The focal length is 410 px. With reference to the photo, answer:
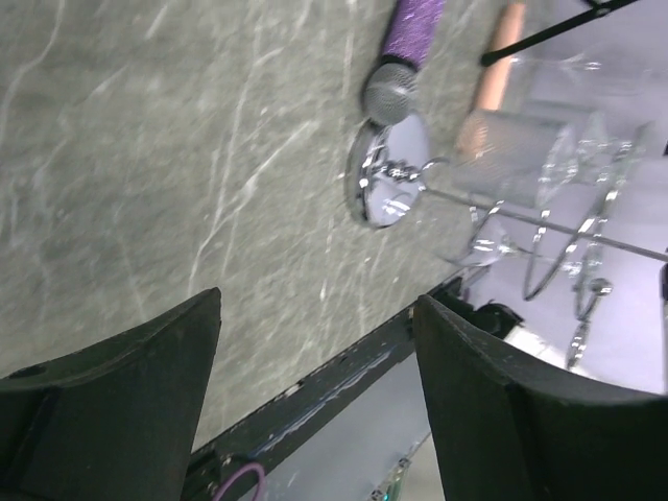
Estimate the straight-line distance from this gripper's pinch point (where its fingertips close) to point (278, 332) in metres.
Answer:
0.305

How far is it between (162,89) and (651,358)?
1.014 metres

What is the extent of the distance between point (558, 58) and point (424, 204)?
0.480 m

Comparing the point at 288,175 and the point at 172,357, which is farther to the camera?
the point at 288,175

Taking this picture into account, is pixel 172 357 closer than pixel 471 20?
Yes

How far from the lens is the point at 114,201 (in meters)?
0.259

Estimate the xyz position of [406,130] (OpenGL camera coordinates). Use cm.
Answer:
(8.4, 13.9, -46.5)

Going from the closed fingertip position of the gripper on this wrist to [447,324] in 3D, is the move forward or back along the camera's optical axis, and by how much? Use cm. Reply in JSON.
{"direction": "back", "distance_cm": 4.0}

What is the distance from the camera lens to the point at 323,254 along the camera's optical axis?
1.495 ft

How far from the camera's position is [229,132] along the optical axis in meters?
0.307

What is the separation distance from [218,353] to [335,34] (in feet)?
1.003

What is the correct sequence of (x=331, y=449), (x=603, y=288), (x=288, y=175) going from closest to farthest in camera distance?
(x=603, y=288) → (x=288, y=175) → (x=331, y=449)

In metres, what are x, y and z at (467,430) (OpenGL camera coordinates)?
(0.030, -0.039, -0.090)

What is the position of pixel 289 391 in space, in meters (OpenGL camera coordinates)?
(-0.053, -0.170, -0.501)

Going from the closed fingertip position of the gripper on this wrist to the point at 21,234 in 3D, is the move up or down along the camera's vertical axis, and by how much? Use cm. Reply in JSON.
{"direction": "up", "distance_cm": 2.8}

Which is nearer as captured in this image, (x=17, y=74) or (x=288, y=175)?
(x=17, y=74)

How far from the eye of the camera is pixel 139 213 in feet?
0.900

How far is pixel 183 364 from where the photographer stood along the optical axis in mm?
113

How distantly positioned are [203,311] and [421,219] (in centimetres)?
52.5

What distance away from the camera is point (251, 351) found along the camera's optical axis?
0.417 m

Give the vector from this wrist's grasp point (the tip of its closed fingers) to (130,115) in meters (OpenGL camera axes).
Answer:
(-0.118, 0.102, -0.099)

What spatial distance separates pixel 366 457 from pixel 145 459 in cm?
80.7

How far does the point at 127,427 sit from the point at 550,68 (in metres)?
0.966

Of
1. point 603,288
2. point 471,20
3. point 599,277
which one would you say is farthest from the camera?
point 599,277

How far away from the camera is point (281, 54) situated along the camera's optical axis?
12.57 inches

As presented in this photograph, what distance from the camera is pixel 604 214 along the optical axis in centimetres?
28.3

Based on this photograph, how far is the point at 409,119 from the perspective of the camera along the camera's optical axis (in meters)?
0.460
